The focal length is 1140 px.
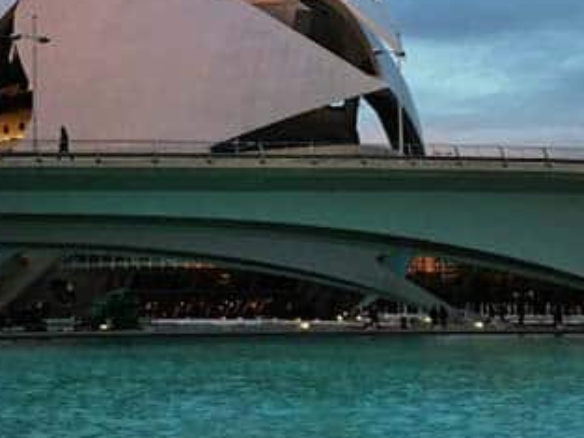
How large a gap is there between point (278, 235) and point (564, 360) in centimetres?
1242

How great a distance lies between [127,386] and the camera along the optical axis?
1996cm

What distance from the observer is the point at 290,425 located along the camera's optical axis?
45.2ft

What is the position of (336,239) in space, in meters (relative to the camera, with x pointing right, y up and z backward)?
(1.45, -0.67, -37.64)

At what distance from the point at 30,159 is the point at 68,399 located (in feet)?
52.1

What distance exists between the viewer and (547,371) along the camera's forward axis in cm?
2402

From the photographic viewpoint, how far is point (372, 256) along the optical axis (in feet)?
159

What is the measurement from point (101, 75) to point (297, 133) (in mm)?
10011

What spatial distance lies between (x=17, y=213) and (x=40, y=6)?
80.1 feet

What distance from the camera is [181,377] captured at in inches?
878

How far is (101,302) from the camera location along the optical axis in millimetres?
49929

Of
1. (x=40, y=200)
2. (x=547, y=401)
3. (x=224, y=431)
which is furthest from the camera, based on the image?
(x=40, y=200)

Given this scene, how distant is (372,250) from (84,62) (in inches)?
615

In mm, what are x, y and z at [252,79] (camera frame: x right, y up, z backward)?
(-1664, 5907, -47791)

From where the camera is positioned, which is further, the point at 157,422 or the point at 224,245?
the point at 224,245

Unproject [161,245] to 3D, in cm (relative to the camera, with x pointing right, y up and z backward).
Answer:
(-434, -87, -3752)

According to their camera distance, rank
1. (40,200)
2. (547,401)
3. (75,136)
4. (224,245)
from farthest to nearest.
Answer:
(75,136) → (224,245) → (40,200) → (547,401)

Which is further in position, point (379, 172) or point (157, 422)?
point (379, 172)

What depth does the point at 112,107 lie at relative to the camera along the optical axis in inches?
1955

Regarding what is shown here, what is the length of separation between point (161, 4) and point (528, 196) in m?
20.5

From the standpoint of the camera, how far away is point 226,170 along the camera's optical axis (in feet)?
107

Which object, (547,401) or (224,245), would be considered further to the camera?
(224,245)

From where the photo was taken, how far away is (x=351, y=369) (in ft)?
80.6
